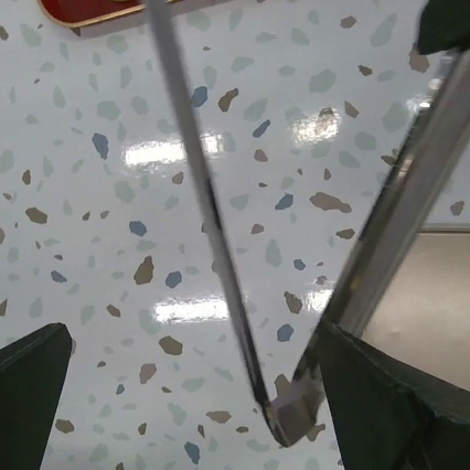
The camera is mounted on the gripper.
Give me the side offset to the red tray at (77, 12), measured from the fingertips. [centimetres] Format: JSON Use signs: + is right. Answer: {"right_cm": -9.8}
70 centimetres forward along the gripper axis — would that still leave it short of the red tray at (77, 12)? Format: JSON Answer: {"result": false}
